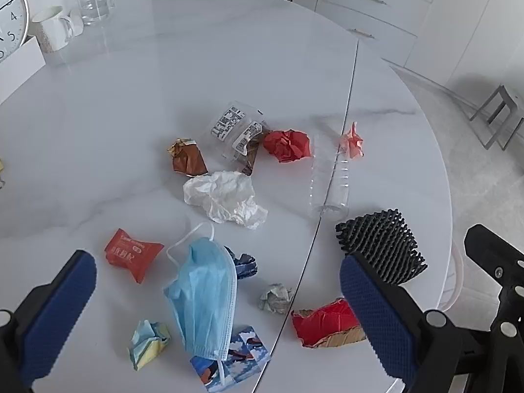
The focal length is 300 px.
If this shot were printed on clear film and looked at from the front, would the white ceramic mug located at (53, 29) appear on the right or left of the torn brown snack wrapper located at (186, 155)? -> left
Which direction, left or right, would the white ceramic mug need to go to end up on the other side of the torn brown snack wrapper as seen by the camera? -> right
